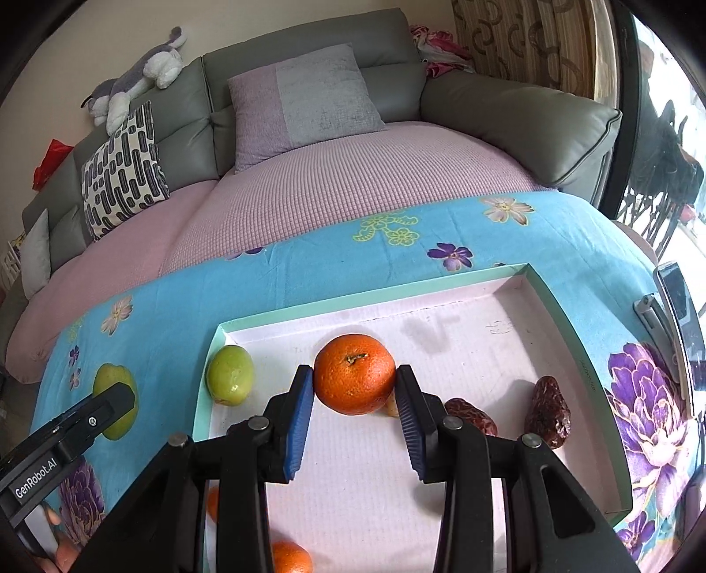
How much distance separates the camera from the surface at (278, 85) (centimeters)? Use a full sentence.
From the lens, the surface at (278, 85) is about 53 centimeters away.
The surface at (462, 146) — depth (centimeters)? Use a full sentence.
Looking through the camera, the surface at (462, 146) is about 45 centimeters away.
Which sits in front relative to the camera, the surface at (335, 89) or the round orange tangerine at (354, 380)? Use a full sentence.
From the camera's viewpoint, the closer of the surface at (335, 89) and the round orange tangerine at (354, 380) is the round orange tangerine at (354, 380).
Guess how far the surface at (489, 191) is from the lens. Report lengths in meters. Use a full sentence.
The distance between the lens and the surface at (489, 191) is 0.37 meters.
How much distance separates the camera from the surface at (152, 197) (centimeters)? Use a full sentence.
Relative to the camera, the surface at (152, 197) sits at a depth of 62 centimeters.
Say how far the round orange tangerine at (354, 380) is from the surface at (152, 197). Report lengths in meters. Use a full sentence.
The segment joining the round orange tangerine at (354, 380) and the surface at (152, 197) has a length of 0.87 meters.
